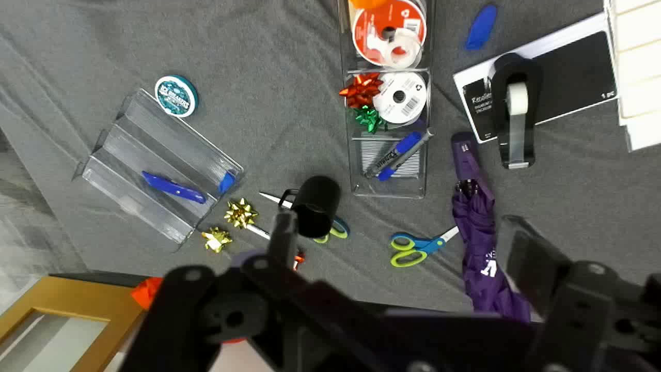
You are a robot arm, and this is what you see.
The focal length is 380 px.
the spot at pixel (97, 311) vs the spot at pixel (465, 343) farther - The spot at pixel (97, 311).
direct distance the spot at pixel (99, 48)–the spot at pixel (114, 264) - 25.5 inches.
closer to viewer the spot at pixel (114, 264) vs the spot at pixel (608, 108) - The spot at pixel (608, 108).
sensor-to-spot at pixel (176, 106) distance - 28.1 inches.
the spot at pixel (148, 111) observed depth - 29.4 inches.
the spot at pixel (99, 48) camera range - 27.1 inches.
